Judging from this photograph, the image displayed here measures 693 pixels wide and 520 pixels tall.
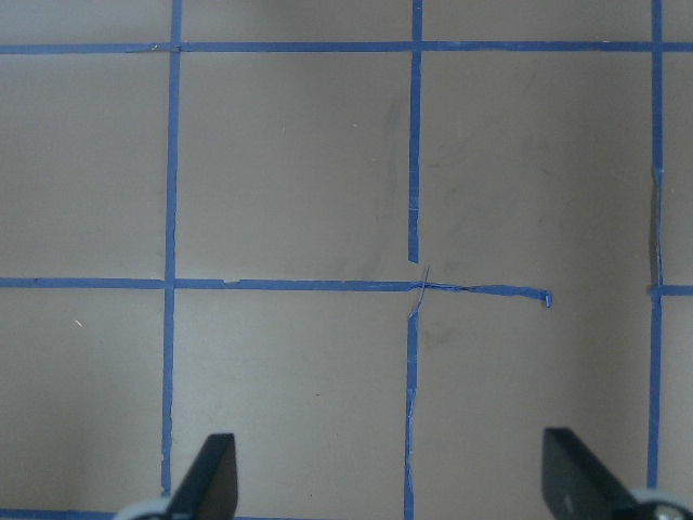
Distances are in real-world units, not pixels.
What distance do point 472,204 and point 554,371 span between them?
18.0 centimetres

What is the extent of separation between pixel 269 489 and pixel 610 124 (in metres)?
0.486

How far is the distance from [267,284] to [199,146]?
0.152 metres

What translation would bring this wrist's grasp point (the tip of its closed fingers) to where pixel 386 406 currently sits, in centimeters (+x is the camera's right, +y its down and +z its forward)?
(2.5, 8.3, 32.9)

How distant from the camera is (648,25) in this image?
1.586 feet

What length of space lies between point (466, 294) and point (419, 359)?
0.255ft

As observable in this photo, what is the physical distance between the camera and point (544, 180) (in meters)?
0.486

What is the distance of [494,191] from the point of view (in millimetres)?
487

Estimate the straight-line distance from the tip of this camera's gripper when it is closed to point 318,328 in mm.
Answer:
334

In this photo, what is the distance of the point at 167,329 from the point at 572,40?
486mm

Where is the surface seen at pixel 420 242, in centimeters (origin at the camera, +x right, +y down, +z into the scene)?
(7.1, -2.0, 49.0)

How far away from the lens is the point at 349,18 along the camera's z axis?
0.493 metres

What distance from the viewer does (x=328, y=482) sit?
490 mm

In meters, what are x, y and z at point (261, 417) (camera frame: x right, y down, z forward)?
(-0.085, 0.152, 0.493)

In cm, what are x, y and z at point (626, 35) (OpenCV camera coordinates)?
(27.0, -22.0, 48.4)

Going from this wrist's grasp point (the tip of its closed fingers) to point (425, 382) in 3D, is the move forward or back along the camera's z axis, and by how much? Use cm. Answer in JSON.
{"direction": "forward", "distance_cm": 32.8}

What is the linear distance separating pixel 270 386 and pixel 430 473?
0.177m

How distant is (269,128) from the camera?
1.624ft

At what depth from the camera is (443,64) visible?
1.606 feet

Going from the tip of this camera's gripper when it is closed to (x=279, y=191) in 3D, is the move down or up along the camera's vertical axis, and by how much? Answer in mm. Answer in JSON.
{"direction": "up", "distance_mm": 128}

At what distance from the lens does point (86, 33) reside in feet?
1.645

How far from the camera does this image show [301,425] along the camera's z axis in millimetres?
492
